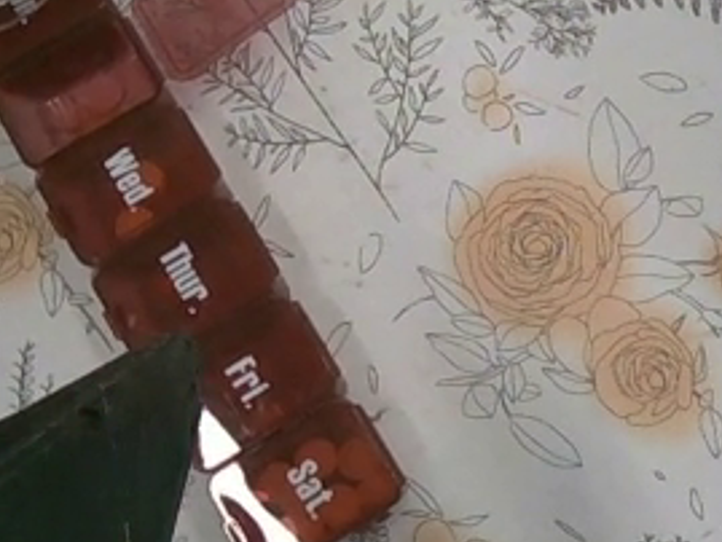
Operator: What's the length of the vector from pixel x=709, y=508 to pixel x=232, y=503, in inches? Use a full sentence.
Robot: Measured point to point, pixel x=709, y=508 and pixel x=232, y=503 are 4.5 in apart.
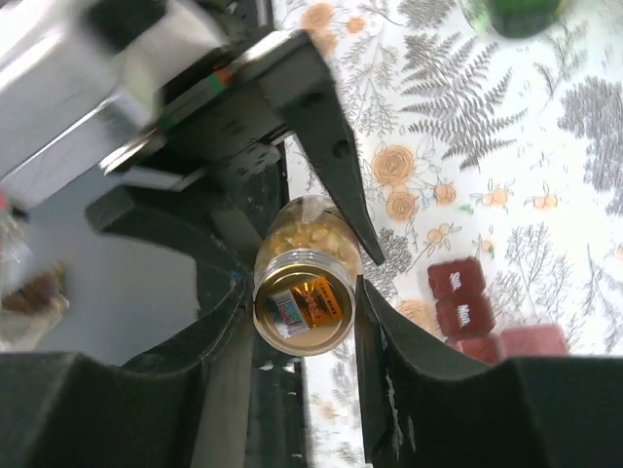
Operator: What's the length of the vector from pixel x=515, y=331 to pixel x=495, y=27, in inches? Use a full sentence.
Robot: Measured point to point, pixel x=515, y=331 and pixel x=495, y=27 are 10.4 in apart.
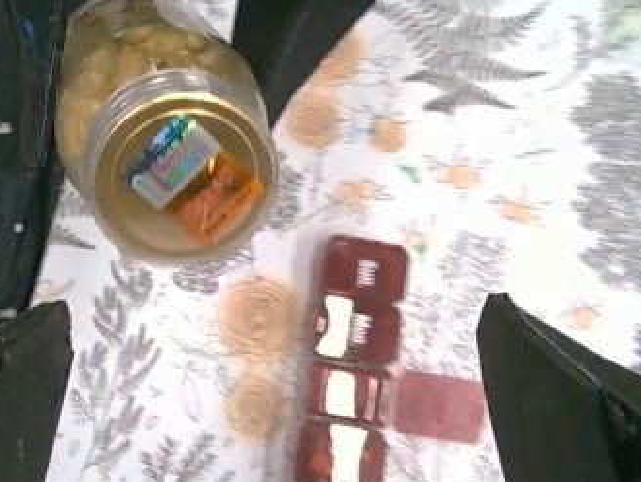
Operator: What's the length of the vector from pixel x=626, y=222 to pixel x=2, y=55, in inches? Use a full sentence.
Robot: Measured point to point, pixel x=626, y=222 and pixel x=2, y=55 are 13.1 in apart.
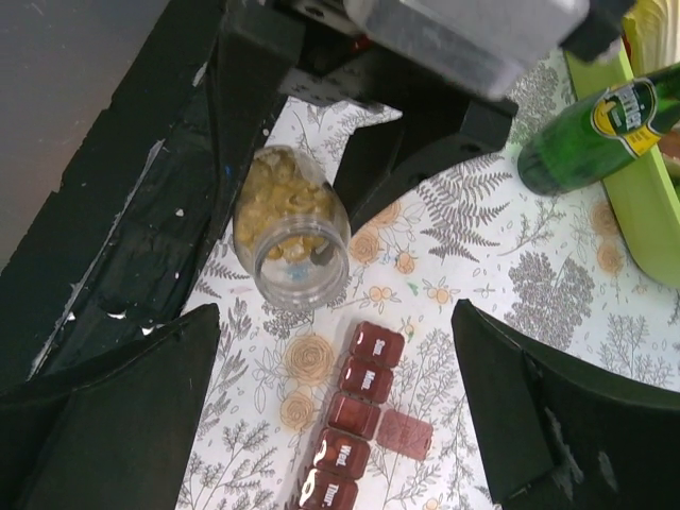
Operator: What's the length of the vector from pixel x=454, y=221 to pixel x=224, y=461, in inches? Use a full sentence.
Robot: Measured point to point, pixel x=454, y=221 and pixel x=224, y=461 are 10.9 in apart.
